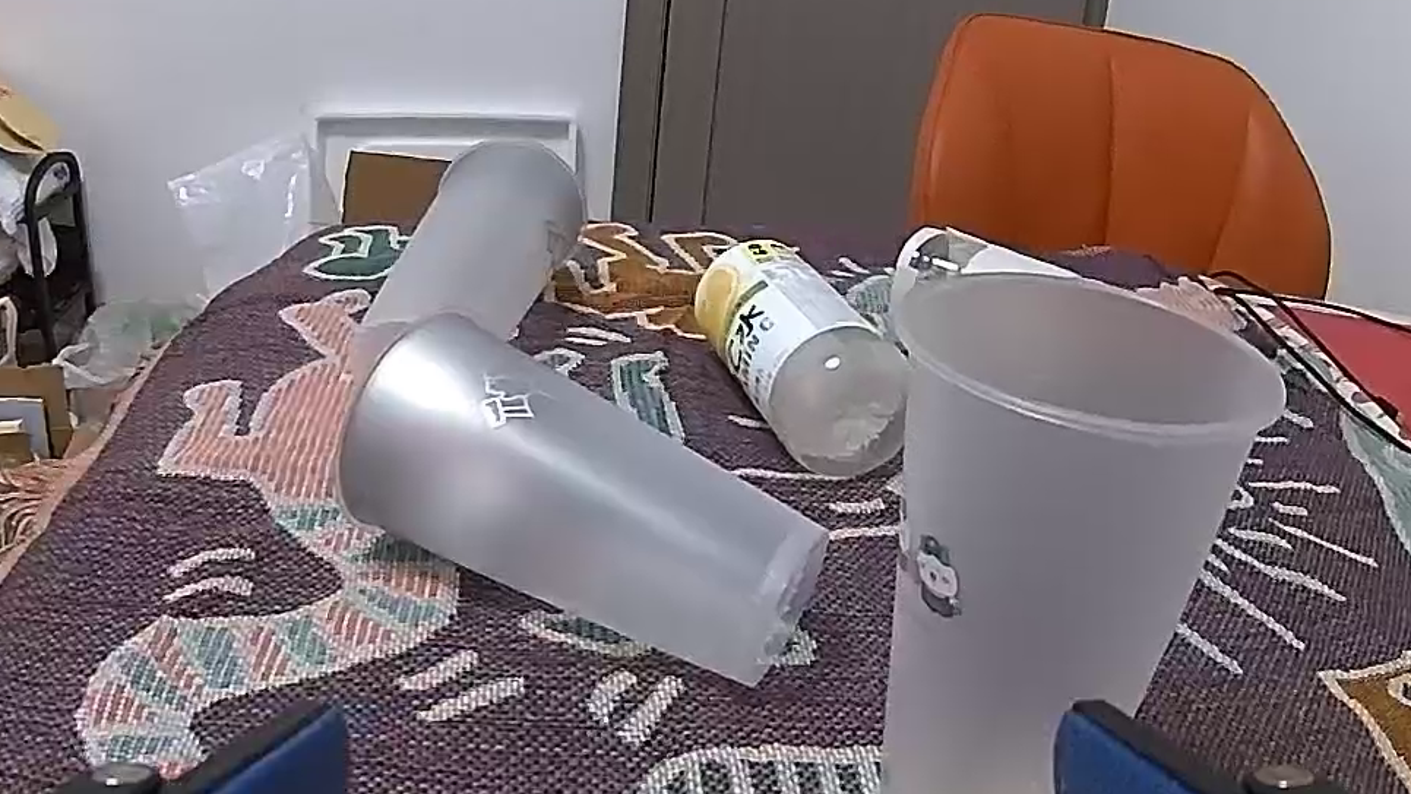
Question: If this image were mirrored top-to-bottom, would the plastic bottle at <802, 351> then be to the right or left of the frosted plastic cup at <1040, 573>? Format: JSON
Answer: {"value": "left"}

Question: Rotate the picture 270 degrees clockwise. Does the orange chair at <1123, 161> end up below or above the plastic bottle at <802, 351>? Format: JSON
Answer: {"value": "above"}

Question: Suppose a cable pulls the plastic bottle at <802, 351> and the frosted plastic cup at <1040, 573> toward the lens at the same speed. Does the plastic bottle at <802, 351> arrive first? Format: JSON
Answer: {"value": "no"}

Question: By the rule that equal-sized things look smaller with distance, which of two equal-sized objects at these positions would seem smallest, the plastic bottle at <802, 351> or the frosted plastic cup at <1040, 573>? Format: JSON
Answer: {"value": "the plastic bottle"}

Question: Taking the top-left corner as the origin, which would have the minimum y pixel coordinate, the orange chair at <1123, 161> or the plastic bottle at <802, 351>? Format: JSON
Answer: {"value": "the orange chair"}

